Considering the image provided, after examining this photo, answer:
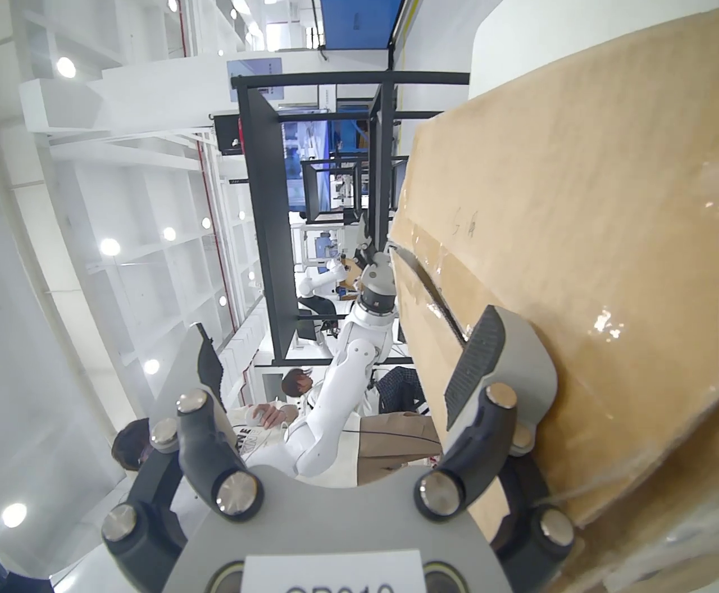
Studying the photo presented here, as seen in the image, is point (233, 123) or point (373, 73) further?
point (233, 123)

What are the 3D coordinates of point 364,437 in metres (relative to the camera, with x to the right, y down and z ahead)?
(0.045, 0.485, 0.932)

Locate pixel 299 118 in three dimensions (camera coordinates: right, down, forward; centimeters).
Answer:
(-16.5, -56.8, 84.9)

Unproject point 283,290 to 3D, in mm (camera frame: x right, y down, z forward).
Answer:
(-214, -13, 859)

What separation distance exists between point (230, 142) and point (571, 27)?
3.83 m

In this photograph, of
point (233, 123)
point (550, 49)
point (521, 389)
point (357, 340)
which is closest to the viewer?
point (521, 389)

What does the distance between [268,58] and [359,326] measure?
3.57 metres

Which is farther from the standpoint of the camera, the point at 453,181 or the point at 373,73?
the point at 373,73

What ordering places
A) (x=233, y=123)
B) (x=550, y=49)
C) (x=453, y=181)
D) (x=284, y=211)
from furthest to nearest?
(x=233, y=123) > (x=284, y=211) > (x=550, y=49) > (x=453, y=181)

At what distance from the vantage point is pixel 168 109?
10.171ft

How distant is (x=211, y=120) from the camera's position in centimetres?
316.1

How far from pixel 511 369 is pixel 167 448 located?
0.10 meters

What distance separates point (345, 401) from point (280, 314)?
39.3cm

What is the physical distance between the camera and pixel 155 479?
68 millimetres

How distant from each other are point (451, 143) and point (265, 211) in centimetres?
60.9

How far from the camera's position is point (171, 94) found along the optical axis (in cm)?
300.6

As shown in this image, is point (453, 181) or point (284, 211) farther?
point (284, 211)

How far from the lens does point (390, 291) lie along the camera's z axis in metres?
0.45

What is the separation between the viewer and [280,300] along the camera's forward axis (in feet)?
2.69

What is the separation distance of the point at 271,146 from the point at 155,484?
0.86m

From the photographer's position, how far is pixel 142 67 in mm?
2832

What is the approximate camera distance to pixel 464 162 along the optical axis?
17.5cm

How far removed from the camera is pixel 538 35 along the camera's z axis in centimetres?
30.3
